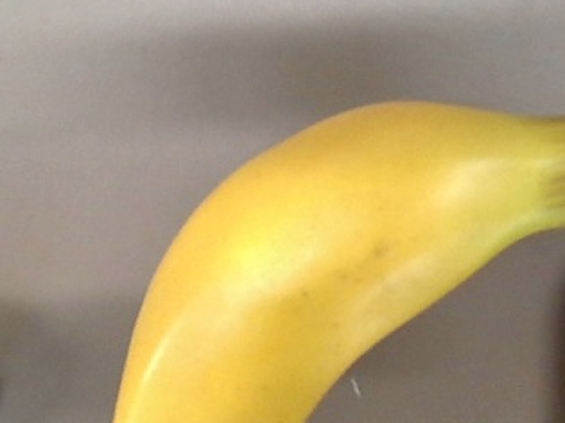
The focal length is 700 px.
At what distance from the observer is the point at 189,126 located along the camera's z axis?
0.237 meters

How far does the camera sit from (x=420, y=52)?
22.3 cm

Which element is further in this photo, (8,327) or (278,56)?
(8,327)

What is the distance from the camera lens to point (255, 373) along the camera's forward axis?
115mm

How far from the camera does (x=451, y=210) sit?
0.114 metres

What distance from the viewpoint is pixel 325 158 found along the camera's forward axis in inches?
4.65

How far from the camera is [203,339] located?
11.4cm

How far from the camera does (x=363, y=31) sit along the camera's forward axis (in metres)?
0.223

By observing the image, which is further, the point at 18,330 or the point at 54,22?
the point at 18,330

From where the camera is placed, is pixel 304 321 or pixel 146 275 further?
pixel 146 275

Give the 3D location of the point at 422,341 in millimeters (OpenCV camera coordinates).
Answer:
(51, 48, 257)

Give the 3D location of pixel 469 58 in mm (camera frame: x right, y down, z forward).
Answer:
(57, -47, 223)

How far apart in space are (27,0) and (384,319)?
0.562ft

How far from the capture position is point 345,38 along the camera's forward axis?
0.734 ft

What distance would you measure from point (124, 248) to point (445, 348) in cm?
12.4

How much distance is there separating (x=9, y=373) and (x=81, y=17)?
147mm

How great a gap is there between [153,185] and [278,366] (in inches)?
5.55

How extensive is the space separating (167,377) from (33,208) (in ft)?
0.511

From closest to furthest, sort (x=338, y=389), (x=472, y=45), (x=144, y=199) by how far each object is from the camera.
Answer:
(x=472, y=45) < (x=144, y=199) < (x=338, y=389)

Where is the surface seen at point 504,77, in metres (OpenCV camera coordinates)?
(0.069, -0.041, 0.224)

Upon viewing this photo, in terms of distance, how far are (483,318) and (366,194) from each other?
6.16 inches

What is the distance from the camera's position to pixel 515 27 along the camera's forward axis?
0.719 feet

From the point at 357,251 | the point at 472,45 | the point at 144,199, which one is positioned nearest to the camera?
the point at 357,251
